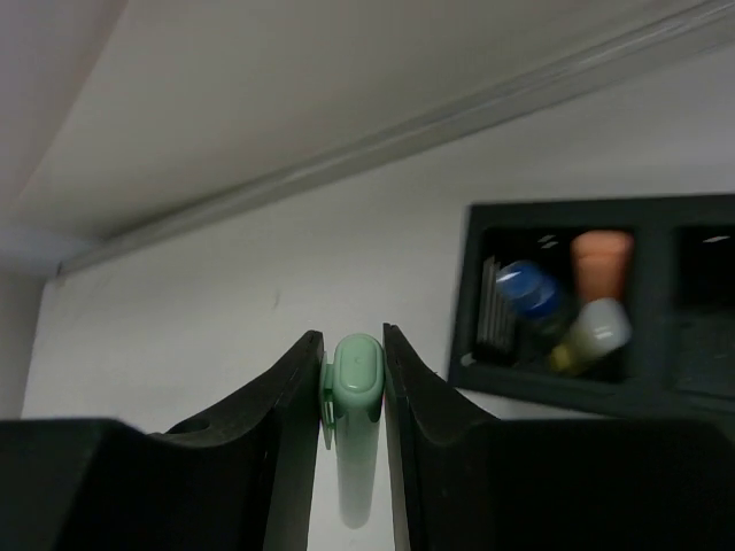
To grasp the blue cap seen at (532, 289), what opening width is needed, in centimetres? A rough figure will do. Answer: Approximately 2 centimetres
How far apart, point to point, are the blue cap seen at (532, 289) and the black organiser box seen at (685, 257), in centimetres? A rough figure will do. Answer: Approximately 8 centimetres
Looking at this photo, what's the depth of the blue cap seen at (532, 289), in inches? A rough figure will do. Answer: Approximately 8 inches
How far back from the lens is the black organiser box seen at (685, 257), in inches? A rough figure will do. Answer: Approximately 9 inches
